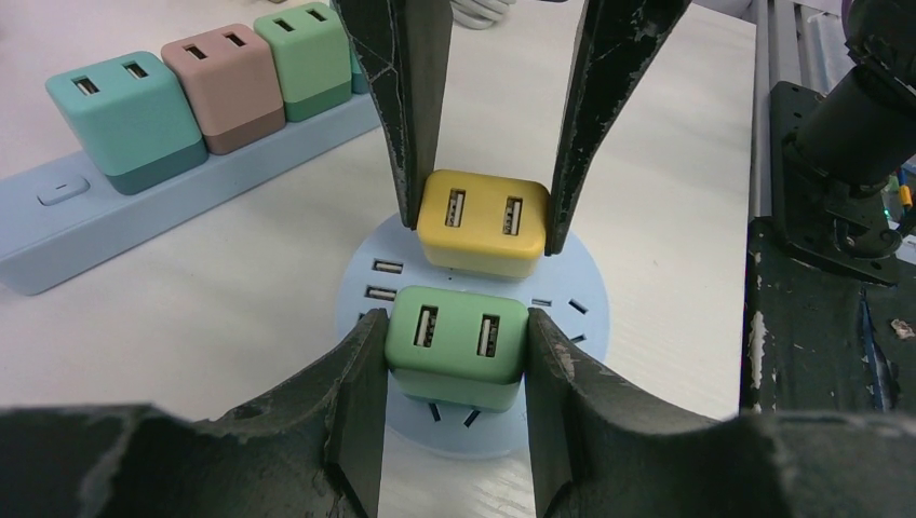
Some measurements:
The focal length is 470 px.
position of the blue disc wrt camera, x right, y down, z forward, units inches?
[1.6, 0.4, 7.5]
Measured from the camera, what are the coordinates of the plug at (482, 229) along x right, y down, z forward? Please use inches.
[0.2, -0.4, 5.5]
